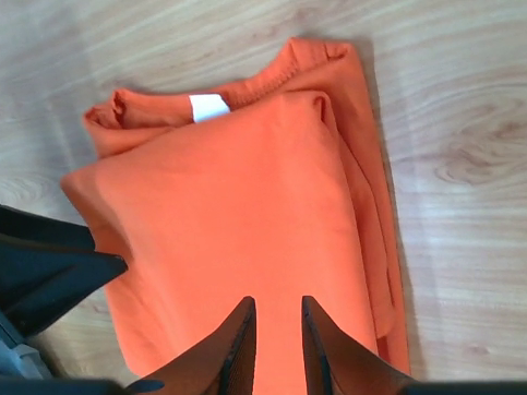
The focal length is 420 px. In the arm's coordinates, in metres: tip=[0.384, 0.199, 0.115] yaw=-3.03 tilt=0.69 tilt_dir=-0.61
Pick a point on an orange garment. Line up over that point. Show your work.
Orange garment: pixel (261, 201)
Spot straight below the gripper: (361, 237)
Gap right in the picture ~ -0.055 m
Gap up in the picture ~ 0.010 m
Picture right, in the arm's axes = (cos(yaw), sin(yaw)) = (cos(-3.03), sin(-3.03)) = (-0.994, -0.111)
Picture up, in the arm's axes = (-sin(yaw), cos(yaw)) = (0.111, -0.994)
Move = gap right * picture right + gap up * picture up = -0.055 * (-0.994, -0.111) + 0.010 * (0.111, -0.994) = (0.056, -0.004) m
Goal = tip + move = (0.384, 0.199) + (0.056, -0.004) = (0.440, 0.195) m
Length of the move = sqrt(0.056**2 + (-0.004)**2) = 0.056 m
Lined up before moving (within 0.02 m)? 0.056 >= 0.02, so no
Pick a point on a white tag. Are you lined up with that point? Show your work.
White tag: pixel (207, 106)
Spot straight below the gripper: (361, 237)
Gap right in the picture ~ -0.097 m
Gap up in the picture ~ 0.056 m
Picture right, in the arm's axes = (cos(yaw), sin(yaw)) = (cos(-3.03), sin(-3.03)) = (-0.994, -0.111)
Picture up, in the arm's axes = (-sin(yaw), cos(yaw)) = (0.111, -0.994)
Move = gap right * picture right + gap up * picture up = -0.097 * (-0.994, -0.111) + 0.056 * (0.111, -0.994) = (0.103, -0.045) m
Goal = tip + move = (0.384, 0.199) + (0.103, -0.045) = (0.487, 0.154) m
Length of the move = sqrt(0.103**2 + (-0.045)**2) = 0.112 m
Lined up (within 0.02 m)? 0.112 >= 0.02, so no
